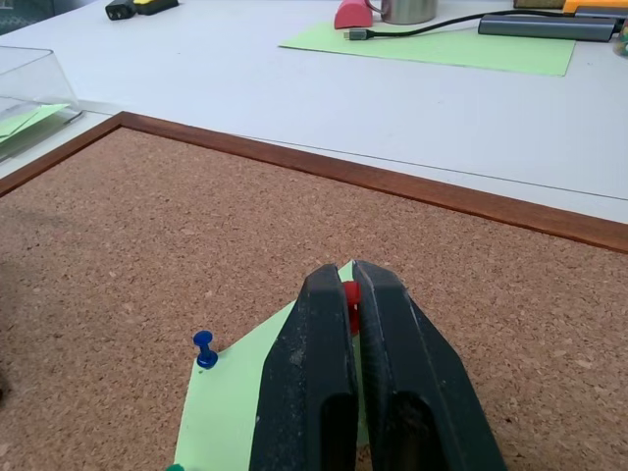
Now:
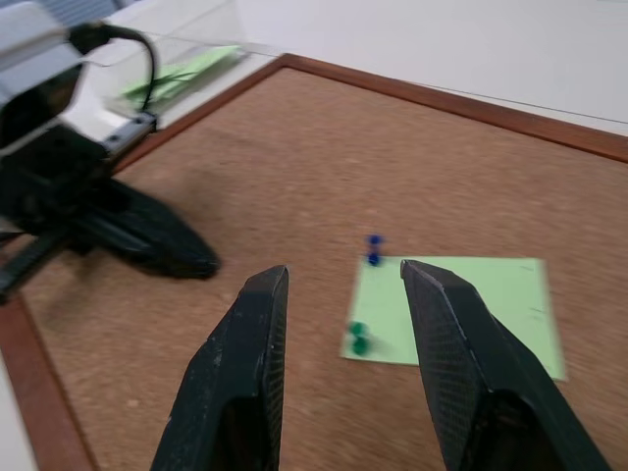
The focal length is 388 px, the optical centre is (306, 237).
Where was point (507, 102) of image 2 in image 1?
[353, 156]
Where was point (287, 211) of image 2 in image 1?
[106, 305]
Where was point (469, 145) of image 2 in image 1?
[316, 204]
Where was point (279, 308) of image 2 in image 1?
on the gripper
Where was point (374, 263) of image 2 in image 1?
[206, 365]
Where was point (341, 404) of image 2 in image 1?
out of view
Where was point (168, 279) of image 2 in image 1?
out of view
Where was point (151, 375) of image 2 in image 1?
out of view
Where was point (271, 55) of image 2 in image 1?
[107, 113]
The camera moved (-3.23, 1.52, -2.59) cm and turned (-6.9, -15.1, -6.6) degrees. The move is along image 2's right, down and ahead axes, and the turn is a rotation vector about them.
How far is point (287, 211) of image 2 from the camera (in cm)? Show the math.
Same point in image 1: (106, 305)
Lens distortion: small
With the camera's turn undone = (106, 305) rotated by (6.9, 15.1, 6.6) degrees = (220, 238)
Shift in x = 220 - 287 = -67 px
Pixels from centre = 220 - 306 = -86 px
Depth = (focal length × move right - pixels from centre × move ahead) / shift = (388 × (-3.23) - (-86) × (-2.59)) / (-67) = (-1253.24 - 222.74) / (-67) = -1475.98 / (-67) = 22.0 cm
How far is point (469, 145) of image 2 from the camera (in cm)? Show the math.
Same point in image 1: (316, 204)
Lens distortion: small
With the camera's turn undone = (316, 204) rotated by (6.9, 15.1, 6.6) degrees = (429, 161)
Shift in x = 429 - 469 = -40 px
Pixels from centre = 429 - 306 = 123 px
Depth = (focal length × move right - pixels from centre × move ahead) / shift = (388 × (-3.23) - 123 × (-2.59)) / (-40) = (-1253.24 - (-318.57)) / (-40) = -934.67 / (-40) = 23.4 cm
